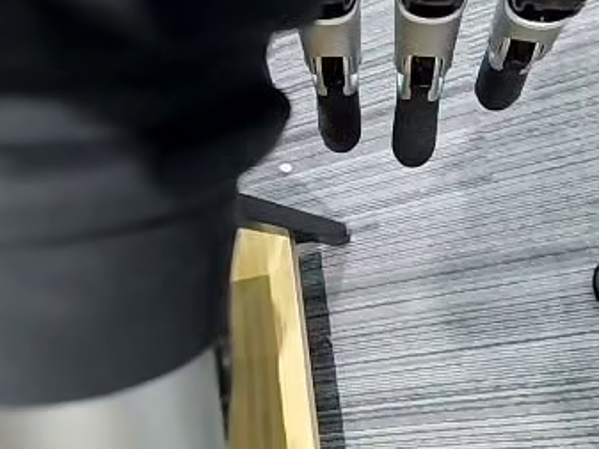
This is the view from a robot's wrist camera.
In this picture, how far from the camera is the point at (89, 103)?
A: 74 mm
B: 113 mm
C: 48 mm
C
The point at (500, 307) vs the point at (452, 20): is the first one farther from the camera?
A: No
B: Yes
B
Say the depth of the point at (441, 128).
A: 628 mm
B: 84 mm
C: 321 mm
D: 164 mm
A
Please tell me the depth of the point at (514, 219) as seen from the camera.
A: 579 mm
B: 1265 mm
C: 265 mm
A
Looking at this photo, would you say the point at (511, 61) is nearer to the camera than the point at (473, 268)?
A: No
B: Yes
B
